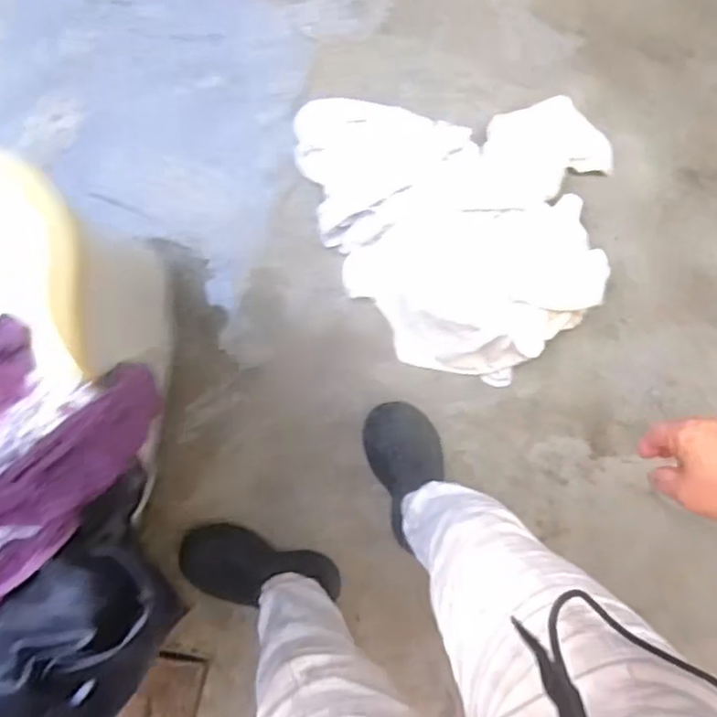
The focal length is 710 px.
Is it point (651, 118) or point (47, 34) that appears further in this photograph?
point (651, 118)

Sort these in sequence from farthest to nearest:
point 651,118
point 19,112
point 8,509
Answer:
point 651,118 > point 19,112 > point 8,509

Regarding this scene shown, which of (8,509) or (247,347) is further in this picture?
(247,347)

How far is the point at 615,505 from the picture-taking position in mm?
1159

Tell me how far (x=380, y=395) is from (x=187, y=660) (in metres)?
0.502

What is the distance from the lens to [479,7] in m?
1.085

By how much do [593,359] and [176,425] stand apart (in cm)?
66.8

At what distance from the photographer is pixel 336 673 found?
687 mm

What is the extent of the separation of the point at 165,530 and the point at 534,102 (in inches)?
34.27

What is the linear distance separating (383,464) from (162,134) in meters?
0.596

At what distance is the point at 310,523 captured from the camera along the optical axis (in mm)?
1114

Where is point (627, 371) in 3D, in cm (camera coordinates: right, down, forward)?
(44.0, 2.2, 116.3)

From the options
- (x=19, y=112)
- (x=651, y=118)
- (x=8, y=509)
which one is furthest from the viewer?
(x=651, y=118)

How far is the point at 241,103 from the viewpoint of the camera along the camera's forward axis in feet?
3.474

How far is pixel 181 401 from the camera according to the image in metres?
1.073

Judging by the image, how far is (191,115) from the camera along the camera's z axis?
105.4 cm

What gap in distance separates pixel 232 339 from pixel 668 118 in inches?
29.97

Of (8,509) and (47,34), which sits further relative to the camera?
(47,34)

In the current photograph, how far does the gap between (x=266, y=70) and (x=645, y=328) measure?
717 millimetres

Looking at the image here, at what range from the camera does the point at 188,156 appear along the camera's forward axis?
1.055 m

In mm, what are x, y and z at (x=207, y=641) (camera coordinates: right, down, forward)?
(-236, 441, 1110)

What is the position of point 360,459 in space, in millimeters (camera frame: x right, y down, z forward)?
(4, 158, 1116)

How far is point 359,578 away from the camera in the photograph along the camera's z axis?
3.633 feet
